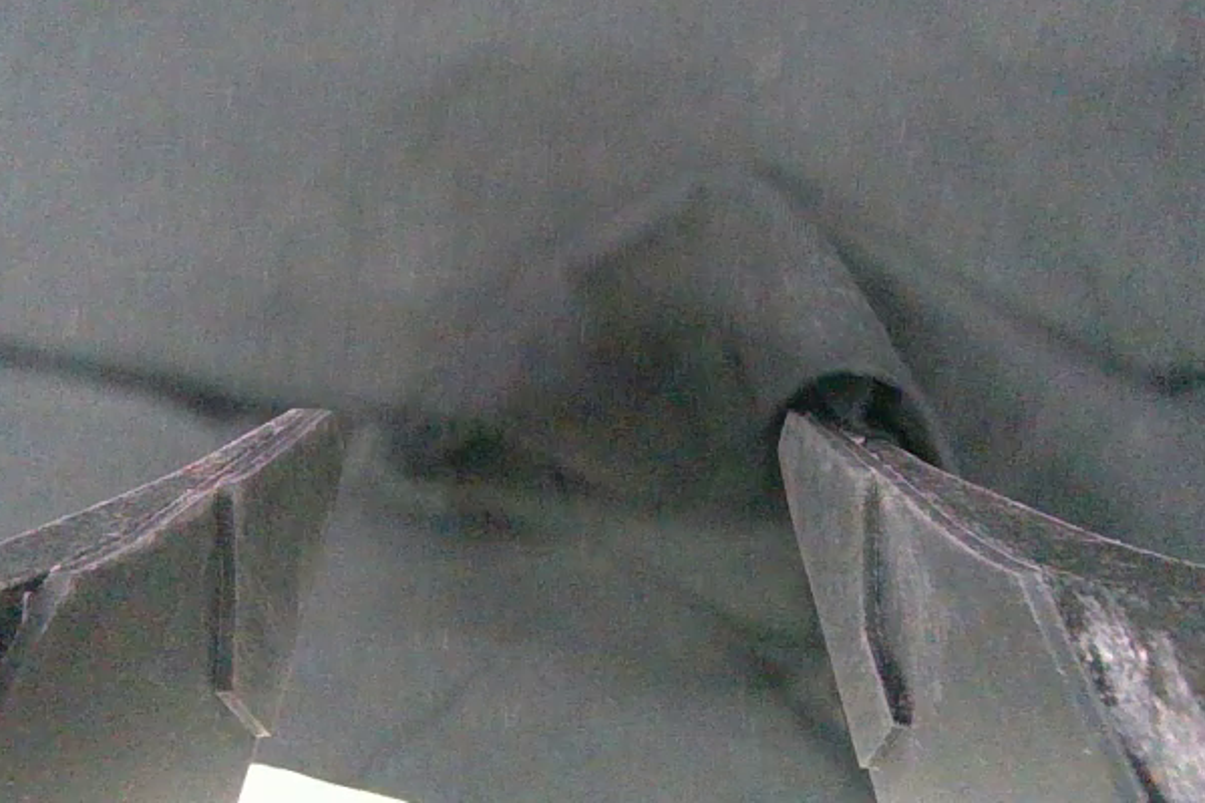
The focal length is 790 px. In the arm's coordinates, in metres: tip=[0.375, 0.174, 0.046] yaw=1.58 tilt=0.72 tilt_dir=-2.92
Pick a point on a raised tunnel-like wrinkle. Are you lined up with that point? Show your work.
Raised tunnel-like wrinkle: pixel (787, 320)
Where the gripper would land, going straight down: (575, 405)
Gap right in the image ≈ 0.042 m
Gap up in the image ≈ 0.019 m
Image right, in the arm's axes = (cos(yaw), sin(yaw)) = (cos(1.58), sin(1.58)) = (-0.009, 1.000)
Image up, in the arm's axes = (-sin(yaw), cos(yaw)) = (-1.000, -0.009)
Move = gap right × image right + gap up × image up = 0.042 × (-0.009, 1.000) + 0.019 × (-1.000, -0.009) = (-0.019, 0.042) m
New position = tip + move = (0.375, 0.174) + (-0.019, 0.042) = (0.356, 0.216) m
Length of the move = √((-0.019)² + 0.042²) = 0.046 m
Lined up (within 0.02 m)? 0.046 ≥ 0.02, so no
